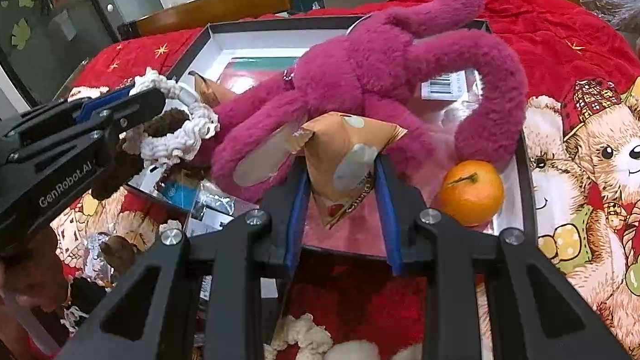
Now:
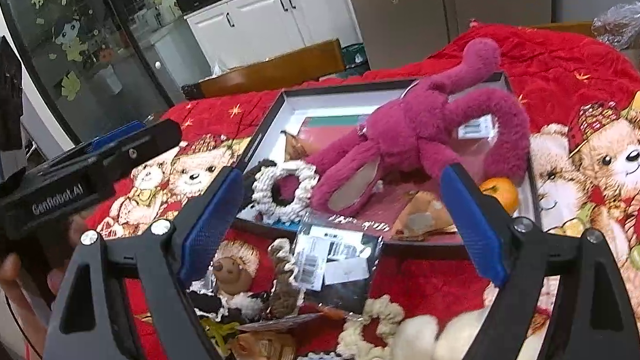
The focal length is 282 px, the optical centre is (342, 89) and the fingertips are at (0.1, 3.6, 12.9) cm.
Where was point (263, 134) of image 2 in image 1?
[178, 77]
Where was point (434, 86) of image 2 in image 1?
[394, 21]
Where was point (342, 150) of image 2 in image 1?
[259, 100]
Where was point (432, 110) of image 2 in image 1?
[390, 52]
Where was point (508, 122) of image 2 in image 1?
[501, 82]
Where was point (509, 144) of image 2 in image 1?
[498, 114]
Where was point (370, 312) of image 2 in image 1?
[285, 337]
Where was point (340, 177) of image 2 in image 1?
[248, 140]
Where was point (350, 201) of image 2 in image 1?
[264, 175]
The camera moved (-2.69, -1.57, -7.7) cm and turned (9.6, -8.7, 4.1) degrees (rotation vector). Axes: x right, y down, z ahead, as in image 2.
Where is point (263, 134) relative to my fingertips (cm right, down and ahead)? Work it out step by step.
Match in image 1: (178, 77)
Lens distortion: too large to triangulate
Depth by eye ≈ 36.5 cm
Right of the camera ≈ -10.7 cm
Down from the camera ≈ 6.0 cm
From the fingertips = (right, down, depth) - fingertips = (-10.7, 6.0, 36.5) - (0.1, 3.6, 12.9) = (-10.8, 2.4, 23.6) cm
Between the fingers? no
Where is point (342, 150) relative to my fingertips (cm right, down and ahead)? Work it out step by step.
Match in image 1: (259, 100)
Lens distortion: small
Corrected for the turn = (259, 100) rotated by (-9.6, 8.7, -4.1) degrees = (305, 151)
Shift in x = 305 - 342 = -37 px
Pixels from centre = 305 - 342 = -37 px
Depth = (focal length × move right - pixels from centre × move ahead) / shift = (282 × (-2.69) - (-37) × (-7.7)) / (-37) = (-758.58 - 284.9) / (-37) = -1043.48 / (-37) = 28.2 cm
Right of the camera = (x - centre x) × depth / focal length = (342 - 342) × 28.2 / 282 = 0.0 cm
Down from the camera = (y - centre y) × depth / focal length = (150 - 89) × 28.2 / 282 = 6.1 cm
From the fingertips = (right, down, depth) - fingertips = (0.0, 6.1, 28.2) - (0.1, 3.6, 12.9) = (-0.1, 2.5, 15.3) cm
Between the fingers? no
